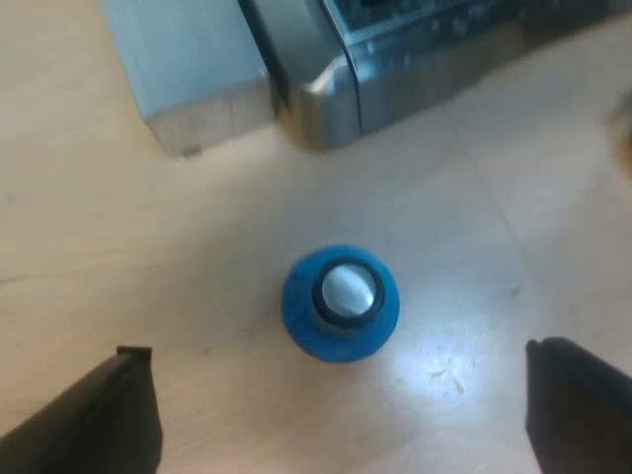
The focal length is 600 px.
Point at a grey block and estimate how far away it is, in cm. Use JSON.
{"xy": [190, 56], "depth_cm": 23.0}
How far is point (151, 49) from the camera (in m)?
0.230
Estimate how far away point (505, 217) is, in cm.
27.6
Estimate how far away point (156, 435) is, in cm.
11.9
